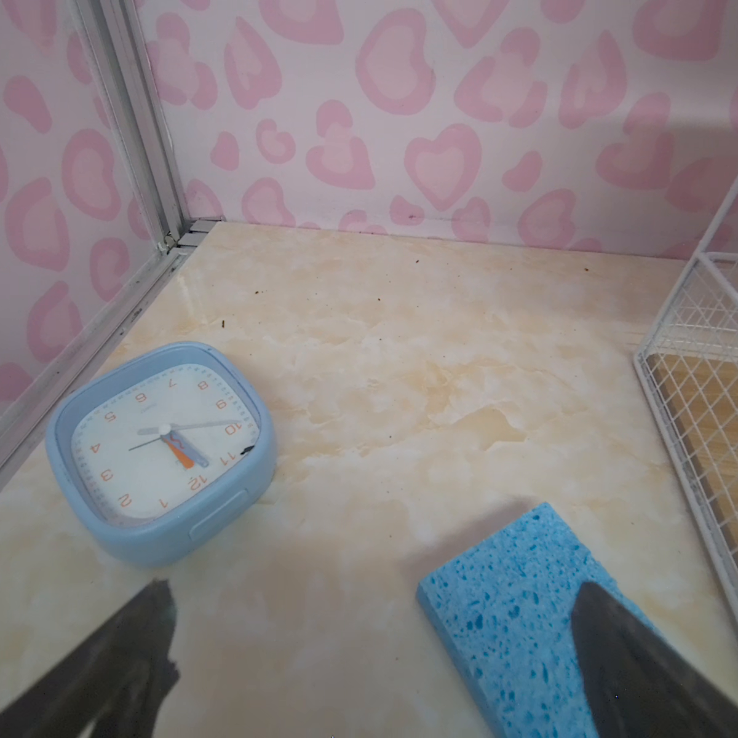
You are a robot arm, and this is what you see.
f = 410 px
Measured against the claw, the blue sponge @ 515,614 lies right.
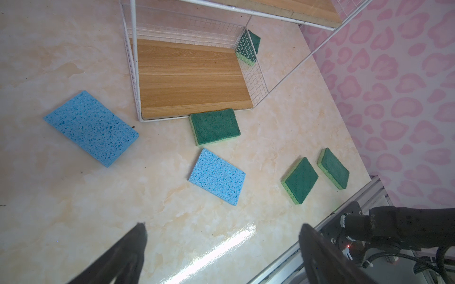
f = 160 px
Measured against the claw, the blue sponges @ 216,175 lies left.
